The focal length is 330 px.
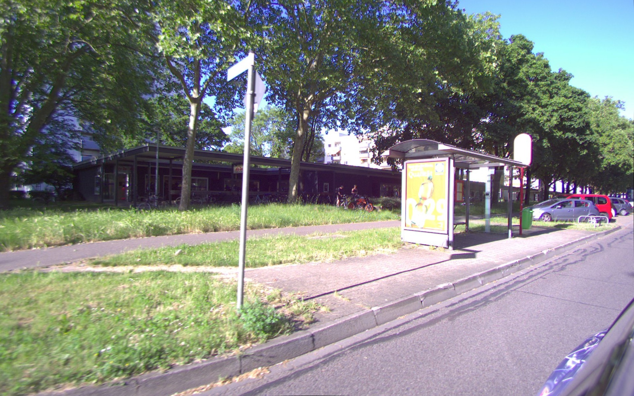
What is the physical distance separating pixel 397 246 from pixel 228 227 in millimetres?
5423

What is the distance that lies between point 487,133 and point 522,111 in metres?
5.15

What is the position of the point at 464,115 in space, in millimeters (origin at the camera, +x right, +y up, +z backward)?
(11785, 5850, -25499)

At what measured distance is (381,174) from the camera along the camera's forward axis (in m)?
38.1

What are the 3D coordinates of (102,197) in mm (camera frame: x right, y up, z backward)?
(-17692, -288, -27538)

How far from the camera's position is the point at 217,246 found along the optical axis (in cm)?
702

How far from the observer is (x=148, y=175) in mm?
24398

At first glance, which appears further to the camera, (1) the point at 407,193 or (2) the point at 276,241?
(1) the point at 407,193

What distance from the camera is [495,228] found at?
12.7m

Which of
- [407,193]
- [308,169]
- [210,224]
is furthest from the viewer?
[308,169]

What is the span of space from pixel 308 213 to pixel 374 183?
25.6 metres

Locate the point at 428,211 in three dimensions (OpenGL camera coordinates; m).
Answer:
(3.06, -0.43, -8.64)

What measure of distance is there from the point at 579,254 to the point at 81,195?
3895cm

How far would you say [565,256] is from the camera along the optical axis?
8.59 meters

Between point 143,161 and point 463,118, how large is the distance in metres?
23.7

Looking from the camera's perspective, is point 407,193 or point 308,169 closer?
point 407,193

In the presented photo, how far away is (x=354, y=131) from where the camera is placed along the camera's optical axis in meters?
28.4

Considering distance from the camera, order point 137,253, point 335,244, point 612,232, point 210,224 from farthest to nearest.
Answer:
point 612,232
point 210,224
point 335,244
point 137,253

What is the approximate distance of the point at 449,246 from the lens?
334 inches

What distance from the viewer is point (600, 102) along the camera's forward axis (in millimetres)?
61592

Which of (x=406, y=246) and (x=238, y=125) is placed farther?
(x=238, y=125)

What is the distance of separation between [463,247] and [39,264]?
9012 mm

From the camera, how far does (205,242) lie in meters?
7.63
